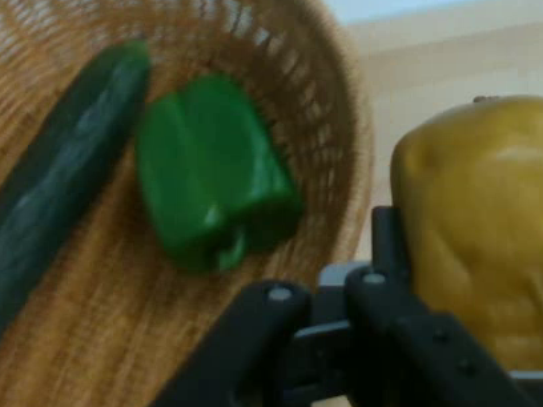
| depth of the yellow pepper near [518, 229] | 14.7 centimetres |
| depth of the green bell pepper near [212, 172] | 34.9 centimetres |
| depth of the dark cucumber near [36, 209] | 36.5 centimetres |
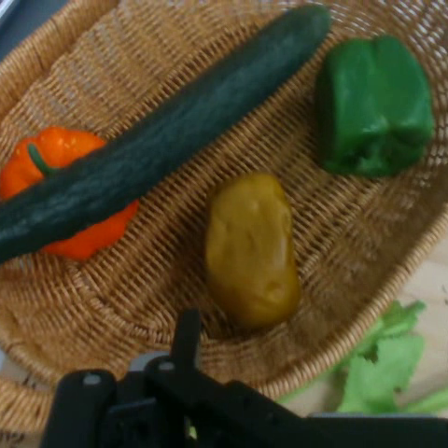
| depth of the potato near [253, 248] | 31.6 centimetres |
| depth of the green pepper near [374, 104] | 33.3 centimetres |
| depth of the cucumber near [162, 139] | 31.9 centimetres |
